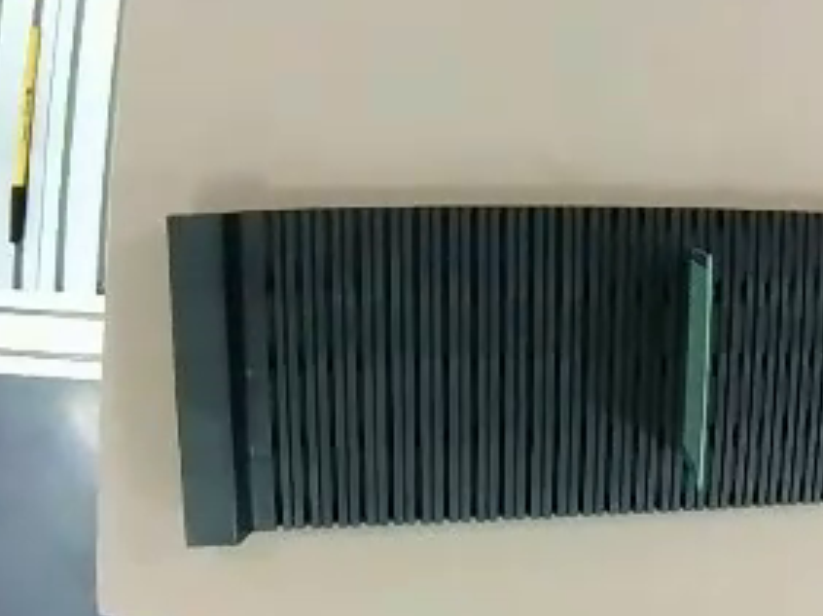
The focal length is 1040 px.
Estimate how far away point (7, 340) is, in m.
0.694
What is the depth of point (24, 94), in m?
0.655
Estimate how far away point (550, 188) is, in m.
0.578
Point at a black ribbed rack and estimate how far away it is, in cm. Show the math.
Position in the image: (450, 363)
Opposite edges: (578, 208), (595, 511)
Apparent span = sqrt((595 - 578)**2 + (511 - 208)**2) = 303 px
True span ~ 17.5 cm
Depth = focal length * true span / apparent span = 1040 * 17.5 / 303 = 60.1 cm
